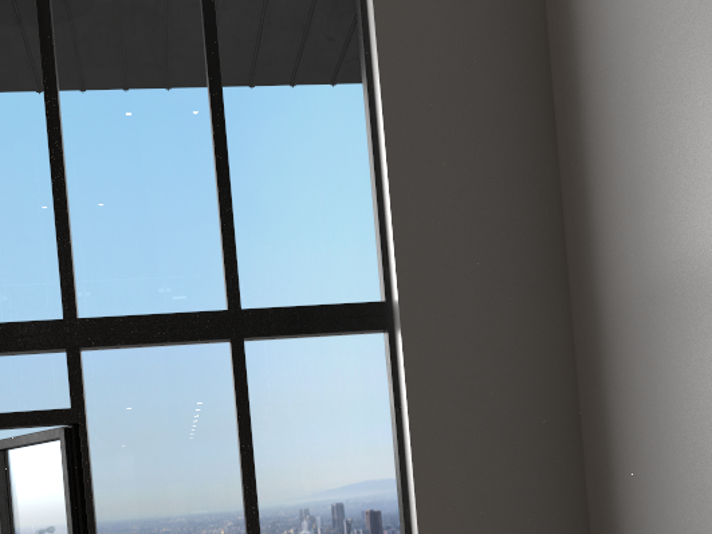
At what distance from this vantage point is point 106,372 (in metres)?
6.28

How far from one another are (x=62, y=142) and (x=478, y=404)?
2576mm

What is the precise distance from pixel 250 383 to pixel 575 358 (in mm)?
1779

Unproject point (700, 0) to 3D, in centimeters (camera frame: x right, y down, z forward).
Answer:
(137, -103, 497)

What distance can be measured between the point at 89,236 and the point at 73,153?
447 mm

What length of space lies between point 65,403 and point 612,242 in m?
2.93

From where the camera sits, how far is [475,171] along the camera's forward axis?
21.5 feet

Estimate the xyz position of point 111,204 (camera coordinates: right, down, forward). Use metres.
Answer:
(-1.30, -0.32, 6.48)

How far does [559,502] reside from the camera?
6240 mm

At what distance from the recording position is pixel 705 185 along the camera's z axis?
491 cm

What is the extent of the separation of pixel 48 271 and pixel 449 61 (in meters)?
2.42

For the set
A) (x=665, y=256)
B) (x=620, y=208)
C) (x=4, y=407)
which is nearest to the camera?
(x=665, y=256)

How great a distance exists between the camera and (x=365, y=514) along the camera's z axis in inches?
249

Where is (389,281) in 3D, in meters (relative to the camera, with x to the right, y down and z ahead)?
(0.18, 0.08, 6.52)

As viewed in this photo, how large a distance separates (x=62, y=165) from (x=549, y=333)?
272cm

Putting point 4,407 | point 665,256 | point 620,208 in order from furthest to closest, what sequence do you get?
point 4,407
point 620,208
point 665,256

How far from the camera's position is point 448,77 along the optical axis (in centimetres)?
664

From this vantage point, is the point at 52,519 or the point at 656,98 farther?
the point at 52,519

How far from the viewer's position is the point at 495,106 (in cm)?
664

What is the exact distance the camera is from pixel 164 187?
654 centimetres

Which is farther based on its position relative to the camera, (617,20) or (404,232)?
(404,232)

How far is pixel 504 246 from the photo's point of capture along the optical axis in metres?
6.49

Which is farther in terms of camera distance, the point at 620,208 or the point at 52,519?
the point at 52,519
